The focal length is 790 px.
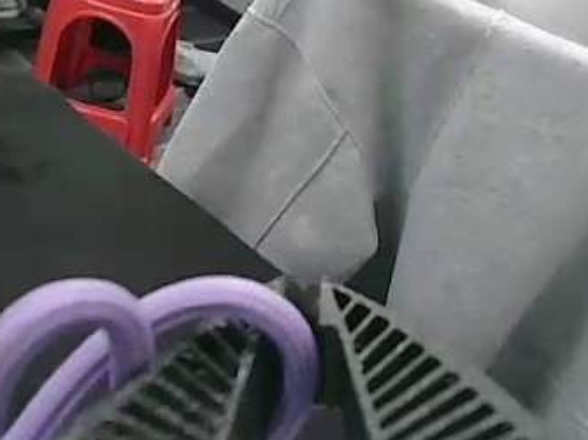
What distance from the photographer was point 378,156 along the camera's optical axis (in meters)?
0.751

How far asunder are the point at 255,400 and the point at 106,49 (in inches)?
84.45

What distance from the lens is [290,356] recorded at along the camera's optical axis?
0.124 metres

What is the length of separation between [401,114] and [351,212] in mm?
108

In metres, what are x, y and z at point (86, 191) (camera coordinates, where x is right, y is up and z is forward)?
(-0.172, 0.024, 0.680)

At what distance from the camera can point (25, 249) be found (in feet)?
1.995

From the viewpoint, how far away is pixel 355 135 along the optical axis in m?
0.736

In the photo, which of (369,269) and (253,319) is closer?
(253,319)

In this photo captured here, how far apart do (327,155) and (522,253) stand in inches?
7.94

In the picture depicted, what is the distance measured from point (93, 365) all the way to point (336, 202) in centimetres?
64.2

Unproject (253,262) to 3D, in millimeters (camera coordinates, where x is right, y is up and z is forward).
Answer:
(-33, -34, 658)

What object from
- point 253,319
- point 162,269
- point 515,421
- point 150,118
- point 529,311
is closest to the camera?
point 515,421

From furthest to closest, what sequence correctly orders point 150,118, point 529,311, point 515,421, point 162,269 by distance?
point 150,118, point 529,311, point 162,269, point 515,421

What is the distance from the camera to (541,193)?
0.682 m

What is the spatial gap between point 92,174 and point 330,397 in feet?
1.993

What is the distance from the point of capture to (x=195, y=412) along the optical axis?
0.107 metres

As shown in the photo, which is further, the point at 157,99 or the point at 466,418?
the point at 157,99

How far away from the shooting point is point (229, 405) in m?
0.109

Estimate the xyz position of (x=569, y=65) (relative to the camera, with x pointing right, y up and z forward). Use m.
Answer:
(0.224, 0.125, 0.625)

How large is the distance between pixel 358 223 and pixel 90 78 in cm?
153.4

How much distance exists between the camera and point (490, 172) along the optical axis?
0.688 meters

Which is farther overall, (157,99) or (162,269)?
(157,99)

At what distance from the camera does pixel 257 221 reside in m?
0.798
